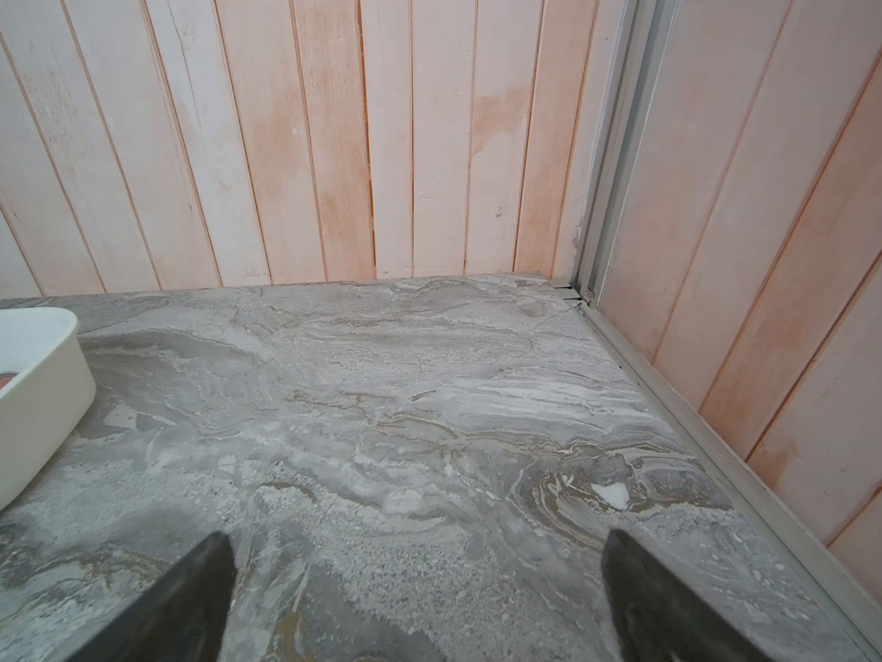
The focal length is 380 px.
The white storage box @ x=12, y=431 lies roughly 279 mm from the fingertips.
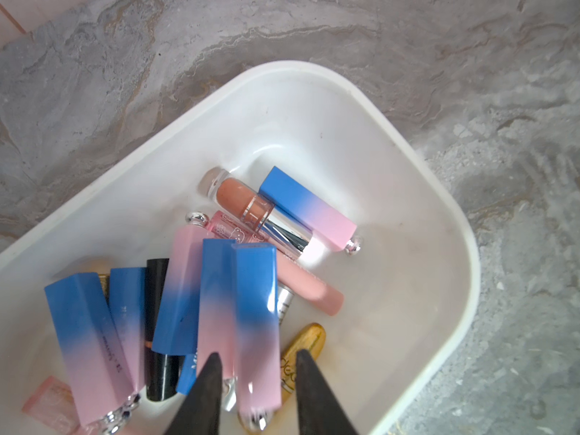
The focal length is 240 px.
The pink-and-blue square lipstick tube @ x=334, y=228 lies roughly 98 mm from the fingertips.
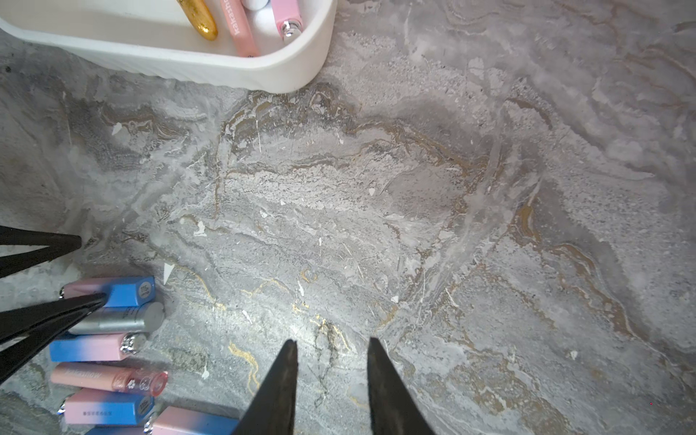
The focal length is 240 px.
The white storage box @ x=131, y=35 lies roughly 301 mm from the fingertips.
